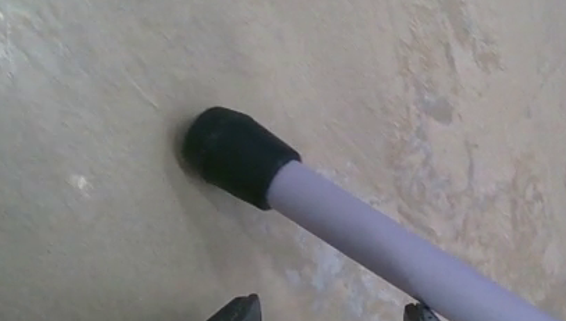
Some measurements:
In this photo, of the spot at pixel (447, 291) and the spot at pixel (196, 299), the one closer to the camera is the spot at pixel (447, 291).
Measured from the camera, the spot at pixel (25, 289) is 13.7 cm away.
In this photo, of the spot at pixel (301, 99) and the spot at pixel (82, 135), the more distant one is the spot at pixel (301, 99).
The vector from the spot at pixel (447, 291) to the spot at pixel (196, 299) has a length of 6.7 cm.
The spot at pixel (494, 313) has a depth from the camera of 13.6 cm.
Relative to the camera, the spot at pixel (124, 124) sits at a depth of 15.3 cm.
